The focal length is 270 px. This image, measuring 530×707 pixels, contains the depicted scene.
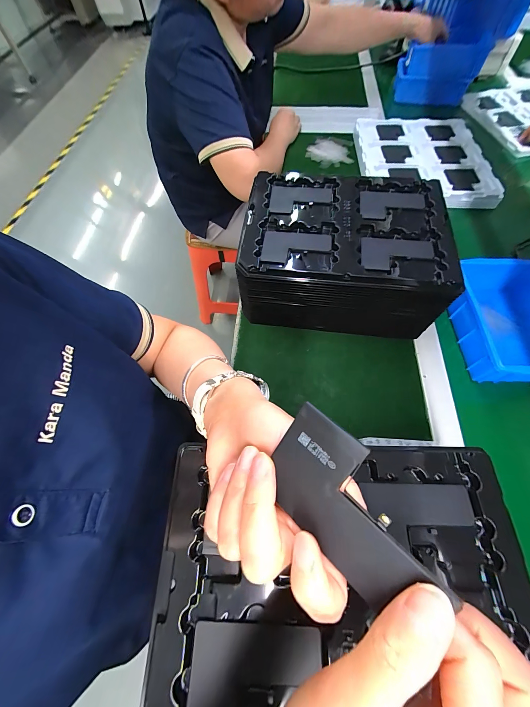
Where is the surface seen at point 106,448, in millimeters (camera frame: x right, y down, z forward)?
(-128, 77, 218)

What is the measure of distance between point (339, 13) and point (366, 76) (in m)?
0.34

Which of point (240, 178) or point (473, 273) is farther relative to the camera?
point (240, 178)

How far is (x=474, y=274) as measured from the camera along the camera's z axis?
46.3 cm

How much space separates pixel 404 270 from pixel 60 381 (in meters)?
0.39

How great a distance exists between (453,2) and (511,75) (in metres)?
0.32

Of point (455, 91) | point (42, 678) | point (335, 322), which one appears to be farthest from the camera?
point (455, 91)

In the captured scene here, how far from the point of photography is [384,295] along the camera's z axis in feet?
1.21

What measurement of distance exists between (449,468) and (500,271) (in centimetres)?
38.6

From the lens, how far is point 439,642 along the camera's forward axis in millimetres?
100

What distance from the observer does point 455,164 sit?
628 millimetres

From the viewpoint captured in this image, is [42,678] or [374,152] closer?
[42,678]

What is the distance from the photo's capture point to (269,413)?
173 mm

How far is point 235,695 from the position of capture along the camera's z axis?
19.2cm

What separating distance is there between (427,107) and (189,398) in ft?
3.75

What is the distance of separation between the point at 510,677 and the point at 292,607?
0.15 m

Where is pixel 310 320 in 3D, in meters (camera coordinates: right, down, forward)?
(0.075, -0.053, 0.440)

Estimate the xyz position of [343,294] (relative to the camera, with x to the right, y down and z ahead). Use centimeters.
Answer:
(11.0, -8.2, 37.8)

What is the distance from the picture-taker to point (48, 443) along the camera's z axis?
189mm

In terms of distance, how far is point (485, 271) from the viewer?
1.493 feet

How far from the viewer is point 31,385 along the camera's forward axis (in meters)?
0.19

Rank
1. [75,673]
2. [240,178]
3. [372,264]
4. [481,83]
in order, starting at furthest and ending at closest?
1. [481,83]
2. [240,178]
3. [372,264]
4. [75,673]

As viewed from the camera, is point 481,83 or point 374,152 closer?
point 374,152
